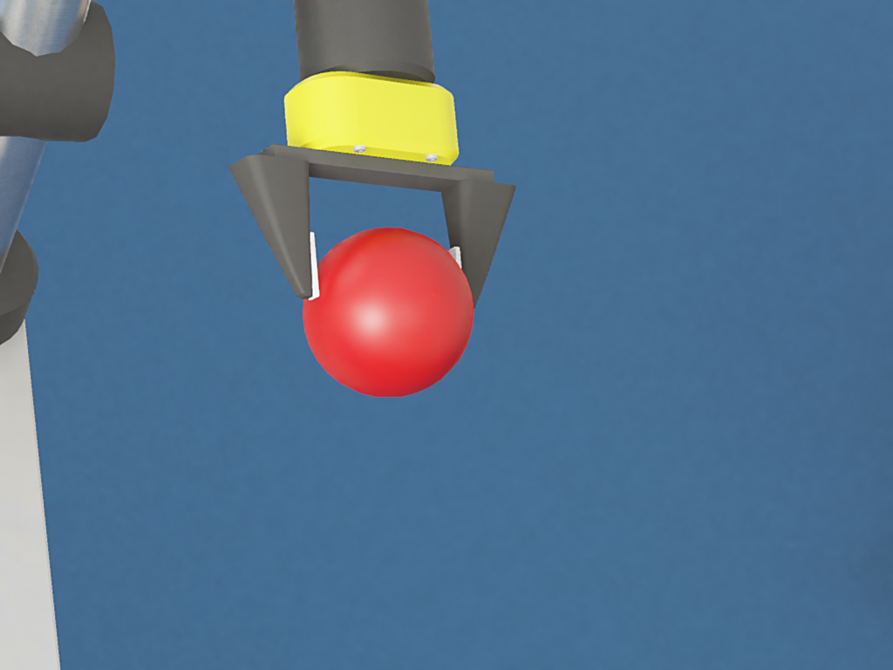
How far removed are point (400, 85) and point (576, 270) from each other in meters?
1.955

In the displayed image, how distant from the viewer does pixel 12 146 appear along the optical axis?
4.850ft

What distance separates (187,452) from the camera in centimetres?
265.1

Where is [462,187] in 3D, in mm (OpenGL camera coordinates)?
(6, 59, -1141)

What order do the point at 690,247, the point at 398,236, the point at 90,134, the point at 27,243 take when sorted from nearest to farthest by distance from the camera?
1. the point at 398,236
2. the point at 90,134
3. the point at 27,243
4. the point at 690,247

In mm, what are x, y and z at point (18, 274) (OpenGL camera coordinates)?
(-235, 33, -1564)

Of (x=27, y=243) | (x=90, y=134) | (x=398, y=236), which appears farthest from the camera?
(x=27, y=243)

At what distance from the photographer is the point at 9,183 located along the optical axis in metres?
1.498

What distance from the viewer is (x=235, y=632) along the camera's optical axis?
8.231ft

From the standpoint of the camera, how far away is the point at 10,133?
1466 millimetres

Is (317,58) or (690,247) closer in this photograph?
(317,58)

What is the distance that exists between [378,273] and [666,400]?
6.230 ft

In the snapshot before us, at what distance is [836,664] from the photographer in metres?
2.764

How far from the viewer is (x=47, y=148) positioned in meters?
2.896

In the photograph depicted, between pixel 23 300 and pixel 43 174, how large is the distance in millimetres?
1328

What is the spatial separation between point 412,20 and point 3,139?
41.2 cm

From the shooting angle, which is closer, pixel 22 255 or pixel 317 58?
pixel 317 58

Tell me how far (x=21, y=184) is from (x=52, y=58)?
86 mm

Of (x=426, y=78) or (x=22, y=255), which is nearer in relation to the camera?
(x=426, y=78)

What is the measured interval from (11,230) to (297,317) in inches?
51.84

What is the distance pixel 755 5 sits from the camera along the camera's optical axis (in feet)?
11.830

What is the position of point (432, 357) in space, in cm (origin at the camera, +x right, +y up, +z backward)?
(-0.5, -0.9, -109.2)

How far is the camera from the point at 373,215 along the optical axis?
3.011m
